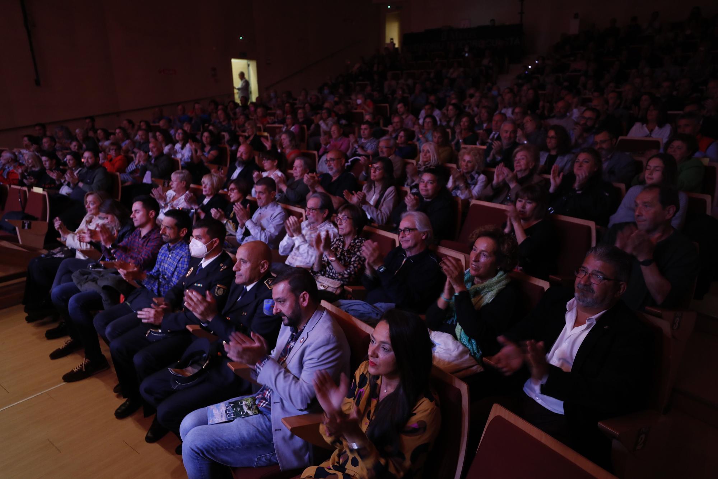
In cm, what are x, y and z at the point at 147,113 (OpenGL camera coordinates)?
(-478, 284, -1008)

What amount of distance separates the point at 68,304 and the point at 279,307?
72.5 inches

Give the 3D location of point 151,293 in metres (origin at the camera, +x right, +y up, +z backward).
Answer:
(-1.21, -0.31, -2.61)

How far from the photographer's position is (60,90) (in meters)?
8.57

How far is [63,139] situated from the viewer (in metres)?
7.39

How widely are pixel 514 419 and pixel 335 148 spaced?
4569 millimetres

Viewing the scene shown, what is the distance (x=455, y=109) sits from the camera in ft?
19.3

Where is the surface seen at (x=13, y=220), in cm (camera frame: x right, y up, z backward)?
(-277, 15, -358)

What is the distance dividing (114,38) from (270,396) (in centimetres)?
1006

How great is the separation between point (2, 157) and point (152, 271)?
454 centimetres

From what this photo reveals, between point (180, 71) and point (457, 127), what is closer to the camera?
point (457, 127)

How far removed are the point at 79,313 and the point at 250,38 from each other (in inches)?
437

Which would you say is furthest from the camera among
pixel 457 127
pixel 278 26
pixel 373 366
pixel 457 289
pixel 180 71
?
pixel 278 26

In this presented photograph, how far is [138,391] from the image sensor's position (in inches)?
93.7

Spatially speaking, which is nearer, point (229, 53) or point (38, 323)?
point (38, 323)

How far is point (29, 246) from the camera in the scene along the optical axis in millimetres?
3711

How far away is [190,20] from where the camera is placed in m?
10.6

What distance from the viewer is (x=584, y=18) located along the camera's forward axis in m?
11.0

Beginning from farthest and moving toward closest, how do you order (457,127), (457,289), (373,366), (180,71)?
(180,71) > (457,127) > (457,289) > (373,366)

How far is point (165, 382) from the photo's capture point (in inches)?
80.7

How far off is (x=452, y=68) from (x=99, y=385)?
8.89 meters

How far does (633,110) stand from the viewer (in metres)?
5.40

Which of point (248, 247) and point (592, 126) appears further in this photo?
point (592, 126)
